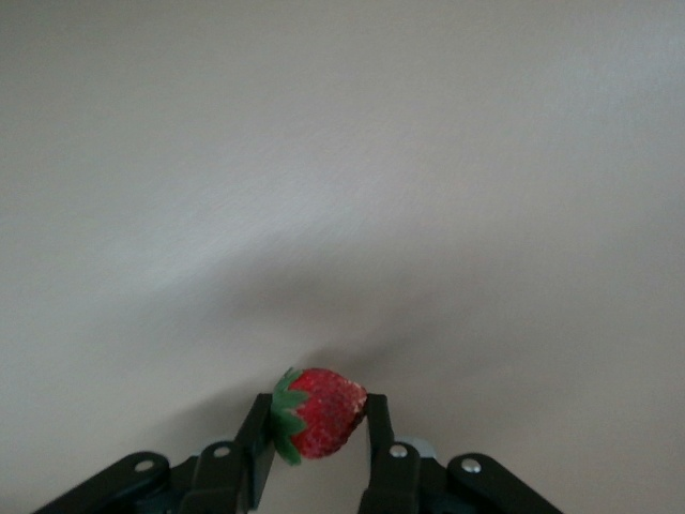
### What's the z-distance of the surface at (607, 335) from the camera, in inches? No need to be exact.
I'd estimate 8 inches.

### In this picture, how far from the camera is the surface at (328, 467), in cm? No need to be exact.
Close to 18 centimetres.

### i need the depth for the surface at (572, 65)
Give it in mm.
Roughly 198 millimetres from the viewpoint.

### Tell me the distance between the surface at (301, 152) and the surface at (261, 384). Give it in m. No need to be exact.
It's about 0.10 metres.

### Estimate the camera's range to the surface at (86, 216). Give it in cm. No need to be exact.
The surface at (86, 216) sits about 17 centimetres away.

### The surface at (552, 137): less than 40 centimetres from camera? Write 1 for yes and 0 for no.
1

